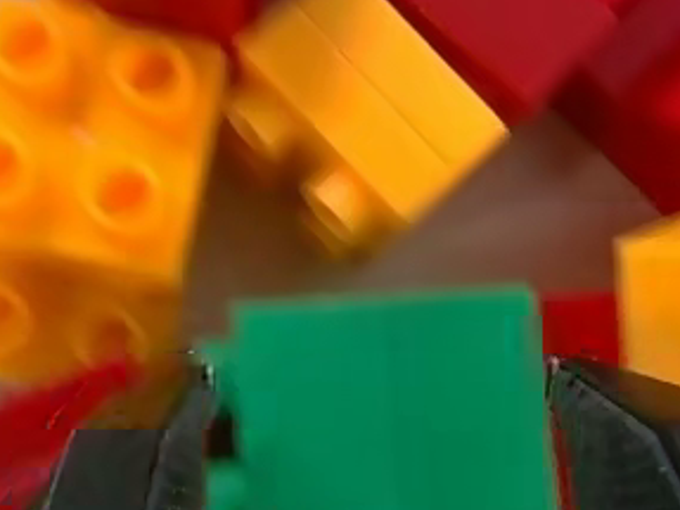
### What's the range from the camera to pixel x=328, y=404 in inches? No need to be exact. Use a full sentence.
Pixel x=328, y=404 sits 4in from the camera.

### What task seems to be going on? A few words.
Picking up toy bricks

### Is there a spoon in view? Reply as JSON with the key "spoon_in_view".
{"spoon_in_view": false}

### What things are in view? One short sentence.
Green, yellow and red toy bricks and two dark gripper fingers are in view.

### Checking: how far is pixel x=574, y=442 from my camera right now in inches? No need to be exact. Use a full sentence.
Pixel x=574, y=442 appears at a camera distance of 4in.

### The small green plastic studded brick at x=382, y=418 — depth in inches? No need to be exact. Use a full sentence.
From where the picture was taken, the small green plastic studded brick at x=382, y=418 is about 4in away.

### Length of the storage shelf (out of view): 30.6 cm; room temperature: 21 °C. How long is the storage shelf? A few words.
30.6 cm

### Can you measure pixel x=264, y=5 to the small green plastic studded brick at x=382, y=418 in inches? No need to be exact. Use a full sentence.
The 3D distance between pixel x=264, y=5 and the small green plastic studded brick at x=382, y=418 comes to 2in.

